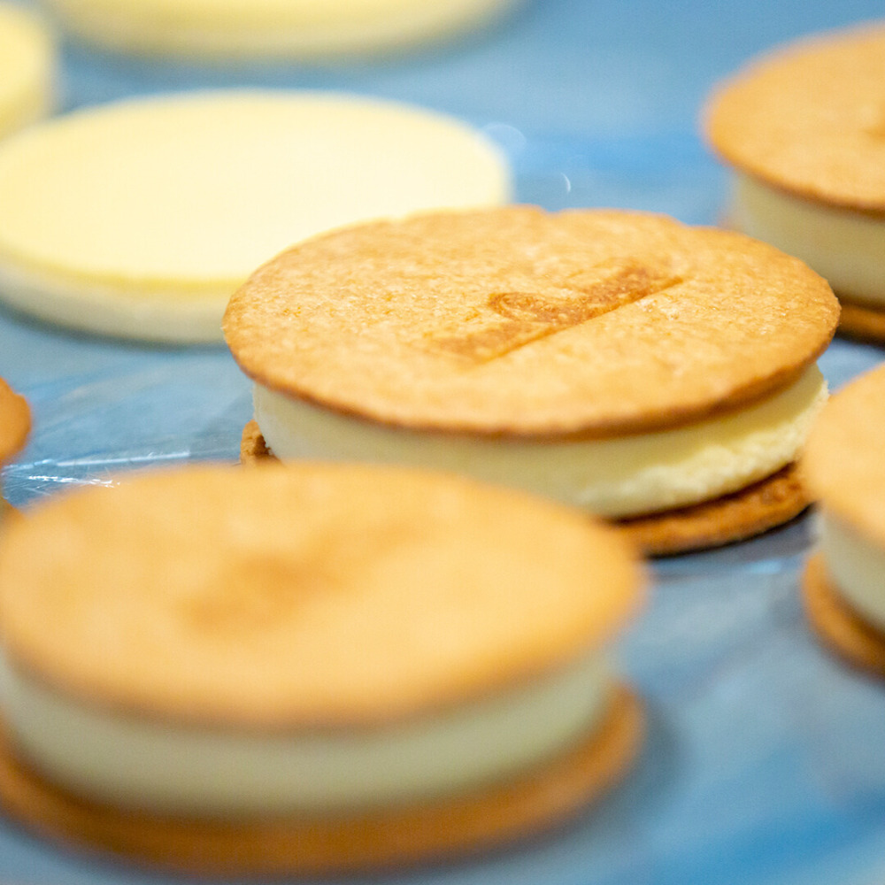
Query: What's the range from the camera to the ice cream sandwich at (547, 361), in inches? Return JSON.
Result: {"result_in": 11}
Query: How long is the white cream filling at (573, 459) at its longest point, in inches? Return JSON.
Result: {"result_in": 3}
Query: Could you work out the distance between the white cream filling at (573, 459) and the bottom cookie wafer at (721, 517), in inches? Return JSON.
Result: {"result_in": 1}
